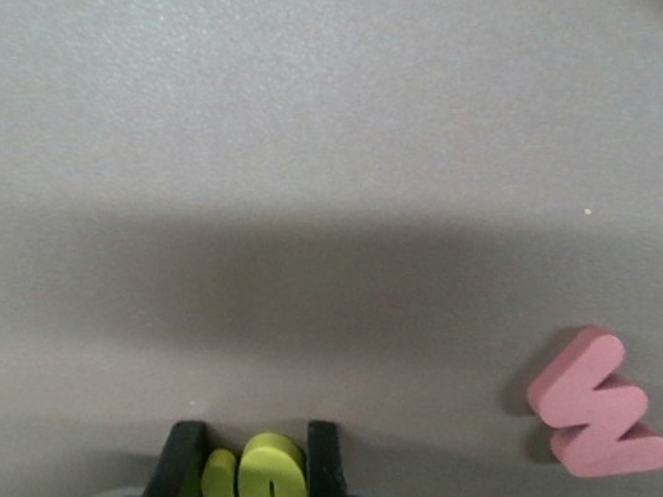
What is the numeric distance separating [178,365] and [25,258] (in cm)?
4.3

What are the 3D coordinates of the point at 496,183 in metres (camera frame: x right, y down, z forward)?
(0.038, -0.015, 0.150)

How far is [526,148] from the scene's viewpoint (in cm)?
14.9

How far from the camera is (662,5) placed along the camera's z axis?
14.6 cm

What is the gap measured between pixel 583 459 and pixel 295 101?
106 mm

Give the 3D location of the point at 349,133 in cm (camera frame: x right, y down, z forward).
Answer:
(0.4, -2.6, 14.6)

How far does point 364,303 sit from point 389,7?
6.7 centimetres

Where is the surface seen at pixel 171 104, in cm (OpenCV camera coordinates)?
(-3.6, -3.2, 14.2)

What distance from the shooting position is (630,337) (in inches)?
6.27

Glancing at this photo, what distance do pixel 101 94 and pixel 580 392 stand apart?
5.03 inches

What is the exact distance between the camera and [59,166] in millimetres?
143

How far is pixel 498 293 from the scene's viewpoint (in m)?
0.155

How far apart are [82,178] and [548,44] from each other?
10.9 cm

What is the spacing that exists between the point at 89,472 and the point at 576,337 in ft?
0.397

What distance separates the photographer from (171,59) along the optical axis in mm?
141

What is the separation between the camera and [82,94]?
0.461ft

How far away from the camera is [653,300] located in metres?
0.158

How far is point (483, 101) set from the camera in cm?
14.7
